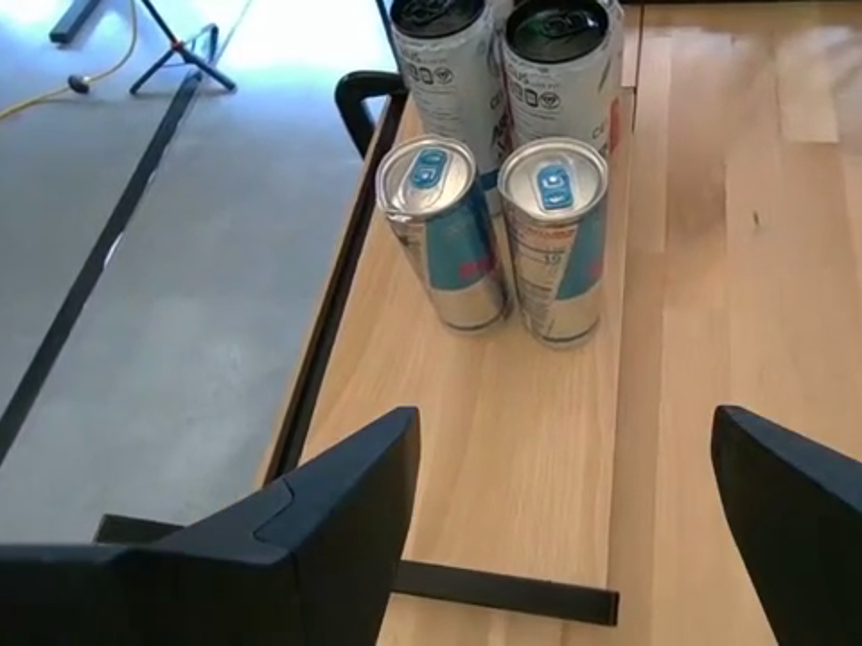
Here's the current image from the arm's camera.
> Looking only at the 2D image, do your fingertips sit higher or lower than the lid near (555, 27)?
lower
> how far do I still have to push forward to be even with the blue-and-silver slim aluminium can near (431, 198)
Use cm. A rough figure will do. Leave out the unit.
19
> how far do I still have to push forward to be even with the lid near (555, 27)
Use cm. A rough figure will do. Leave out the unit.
24
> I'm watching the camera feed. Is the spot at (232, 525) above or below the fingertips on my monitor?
below
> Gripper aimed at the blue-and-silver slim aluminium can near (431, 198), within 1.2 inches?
no
